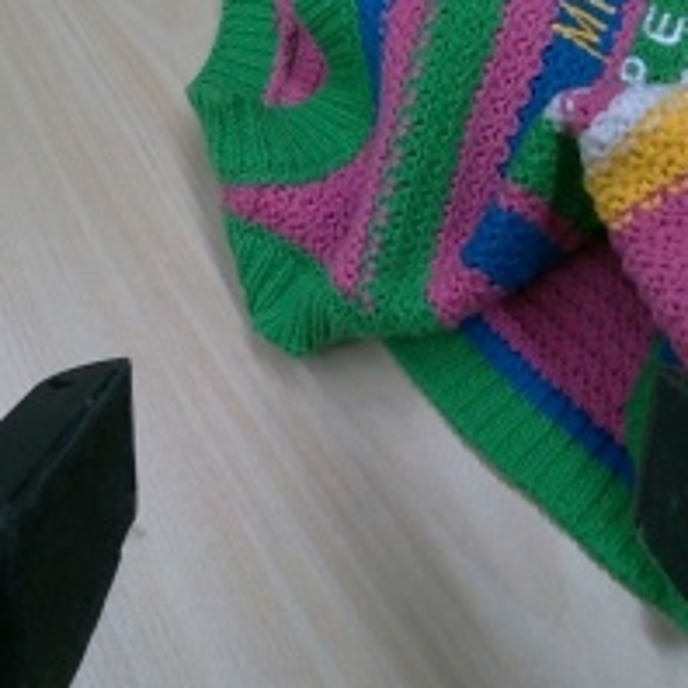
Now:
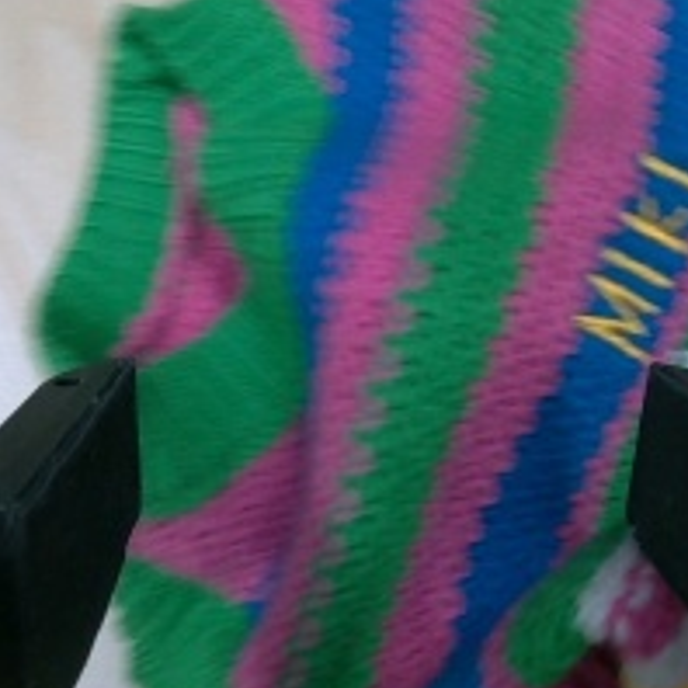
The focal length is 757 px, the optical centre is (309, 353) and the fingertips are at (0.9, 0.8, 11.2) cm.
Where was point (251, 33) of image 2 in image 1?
out of view
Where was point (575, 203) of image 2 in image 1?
out of view
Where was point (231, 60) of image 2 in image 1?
out of view
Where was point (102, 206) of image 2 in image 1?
[228, 47]
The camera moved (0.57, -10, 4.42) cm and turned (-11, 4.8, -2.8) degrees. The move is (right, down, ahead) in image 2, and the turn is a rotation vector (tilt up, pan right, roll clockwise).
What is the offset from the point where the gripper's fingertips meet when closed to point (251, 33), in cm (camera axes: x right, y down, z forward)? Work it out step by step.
Match in image 1: out of view, so can't triangulate
Depth by eye ~ 14.5 cm
Right of the camera = (x - centre x) * depth / focal length = (251 - 309) * 14.5 / 757 = -1.1 cm
Down from the camera = (y - centre y) * depth / focal length = (33 - 353) * 14.5 / 757 = -6.1 cm
Offset = (right, down, depth) - fingertips = (-1.1, -6.1, 14.5) - (0.9, 0.8, 11.2) = (-2.0, -6.9, 3.3) cm
Would closing now pinch that exact spot? no
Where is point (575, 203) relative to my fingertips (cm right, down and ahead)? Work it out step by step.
Match in image 1: out of view, so can't triangulate
Depth by eye ~ 12.2 cm
Right of the camera = (x - centre x) * depth / focal length = (575 - 309) * 12.2 / 757 = 4.3 cm
Down from the camera = (y - centre y) * depth / focal length = (203 - 353) * 12.2 / 757 = -2.4 cm
Offset = (right, down, depth) - fingertips = (4.3, -2.4, 12.2) - (0.9, 0.8, 11.2) = (3.4, -3.2, 1.0) cm
Would closing now pinch that exact spot? no
